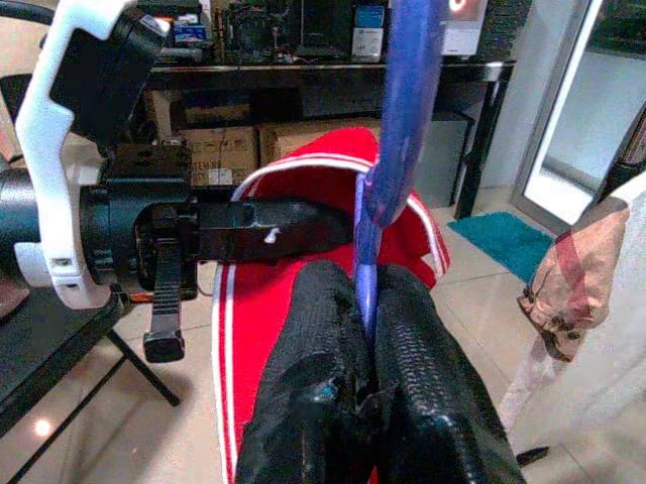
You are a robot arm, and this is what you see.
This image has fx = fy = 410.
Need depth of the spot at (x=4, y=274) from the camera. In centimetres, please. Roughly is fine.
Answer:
15cm
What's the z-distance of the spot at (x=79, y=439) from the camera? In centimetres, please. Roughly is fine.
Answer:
89cm
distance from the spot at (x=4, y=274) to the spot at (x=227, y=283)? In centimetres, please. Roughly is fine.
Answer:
8cm
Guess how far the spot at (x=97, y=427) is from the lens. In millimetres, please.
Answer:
902mm
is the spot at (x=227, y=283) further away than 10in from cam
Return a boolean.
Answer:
false
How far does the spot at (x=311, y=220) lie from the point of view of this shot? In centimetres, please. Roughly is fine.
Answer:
17cm
